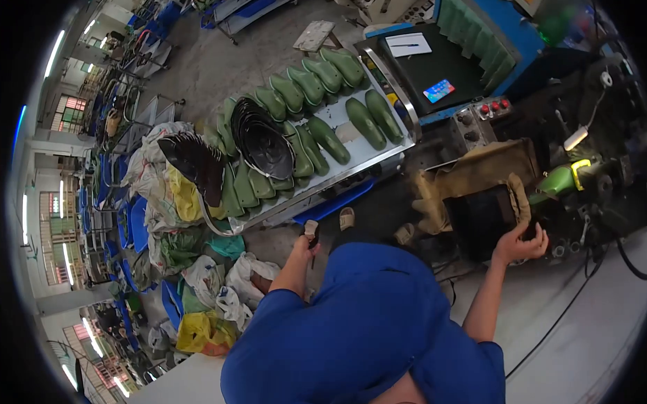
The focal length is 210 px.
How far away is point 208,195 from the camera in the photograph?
0.807 metres

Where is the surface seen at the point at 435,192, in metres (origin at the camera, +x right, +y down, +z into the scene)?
(0.441, -0.037, 0.766)

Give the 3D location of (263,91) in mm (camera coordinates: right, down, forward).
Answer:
(-268, -476, 814)

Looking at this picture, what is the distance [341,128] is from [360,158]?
0.155 m

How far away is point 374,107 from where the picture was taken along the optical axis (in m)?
0.742

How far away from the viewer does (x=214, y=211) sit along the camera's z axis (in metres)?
1.568

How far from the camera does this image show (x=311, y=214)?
4.306ft

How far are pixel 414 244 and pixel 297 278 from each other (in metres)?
1.100

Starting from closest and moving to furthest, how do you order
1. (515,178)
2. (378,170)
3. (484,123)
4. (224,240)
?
(515,178)
(484,123)
(378,170)
(224,240)

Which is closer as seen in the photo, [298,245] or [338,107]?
[298,245]

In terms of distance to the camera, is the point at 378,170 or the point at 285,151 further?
the point at 378,170

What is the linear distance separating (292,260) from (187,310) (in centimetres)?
193.0

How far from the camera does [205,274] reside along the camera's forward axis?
1641 millimetres

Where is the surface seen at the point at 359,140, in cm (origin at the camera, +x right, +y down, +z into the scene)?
(14.1, -24.6, 81.5)

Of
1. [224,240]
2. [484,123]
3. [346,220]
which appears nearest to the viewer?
[484,123]

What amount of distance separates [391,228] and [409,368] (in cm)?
140.4

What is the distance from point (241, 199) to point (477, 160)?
934 mm

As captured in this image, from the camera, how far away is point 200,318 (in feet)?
4.495

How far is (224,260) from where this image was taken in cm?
174.0

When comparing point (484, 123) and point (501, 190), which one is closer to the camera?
point (501, 190)

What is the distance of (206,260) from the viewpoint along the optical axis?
1.787 meters

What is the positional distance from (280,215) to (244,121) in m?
0.639

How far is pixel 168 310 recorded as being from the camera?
202.0cm
